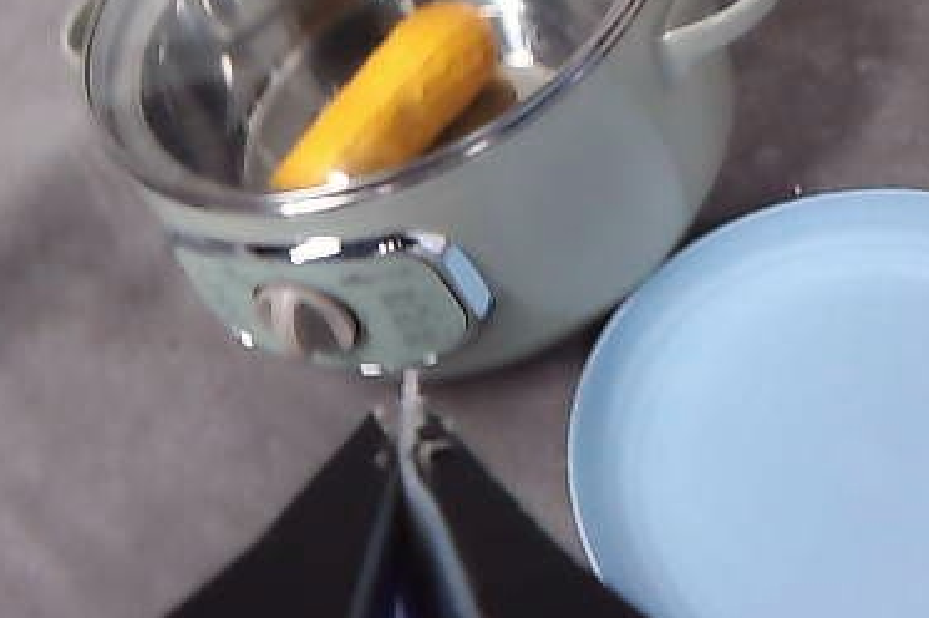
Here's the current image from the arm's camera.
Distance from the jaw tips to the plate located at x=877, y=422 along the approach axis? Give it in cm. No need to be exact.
Still 22 centimeters.
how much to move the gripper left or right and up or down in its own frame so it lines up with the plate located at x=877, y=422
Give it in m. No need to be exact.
Aligning the claw with the plate located at x=877, y=422 in the end effector's frame takes 0.16 meters to the right and 0.13 meters down.
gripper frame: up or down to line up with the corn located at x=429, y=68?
In the gripper frame, the vertical direction toward the corn located at x=429, y=68 is down.
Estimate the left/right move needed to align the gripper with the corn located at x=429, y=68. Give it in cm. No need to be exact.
Roughly 1 centimeter to the right for the corn located at x=429, y=68.
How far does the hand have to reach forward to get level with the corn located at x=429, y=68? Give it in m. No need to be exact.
It's 0.33 meters.
